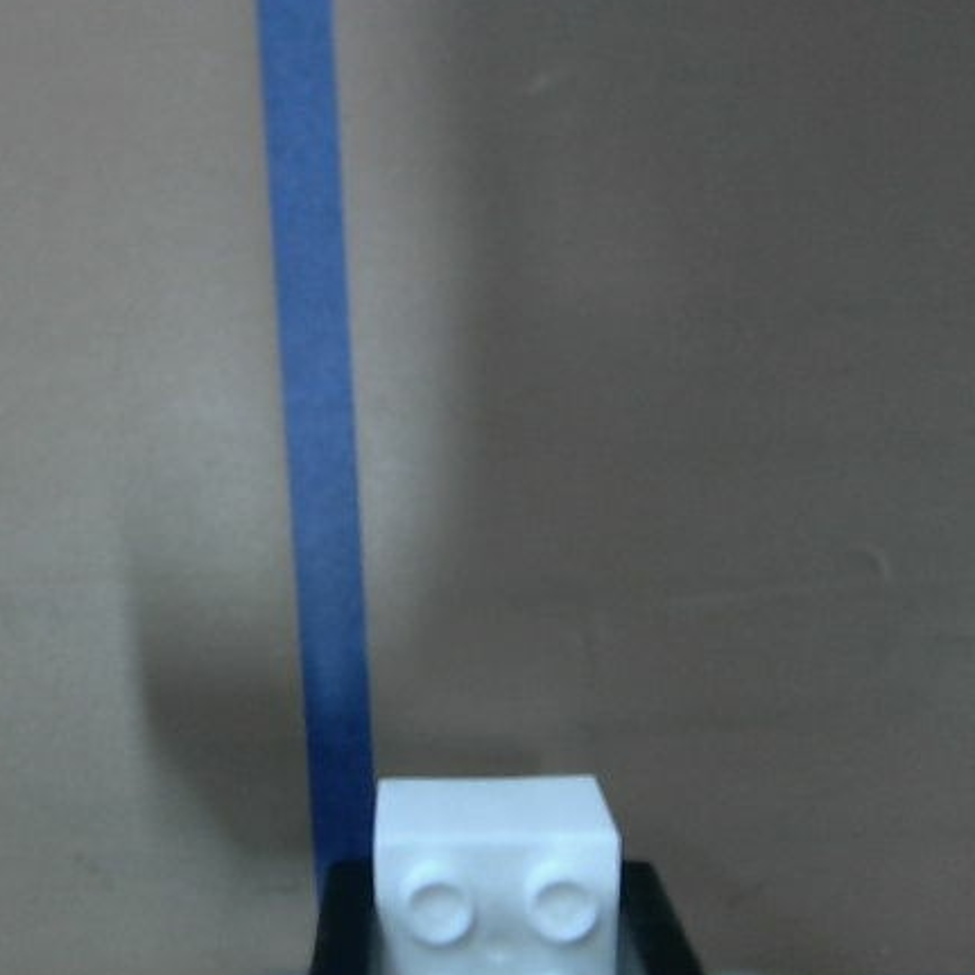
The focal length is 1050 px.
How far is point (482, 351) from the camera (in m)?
0.153
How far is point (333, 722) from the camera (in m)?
0.165
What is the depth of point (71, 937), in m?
0.173
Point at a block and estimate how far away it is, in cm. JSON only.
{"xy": [496, 872], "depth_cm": 13.9}
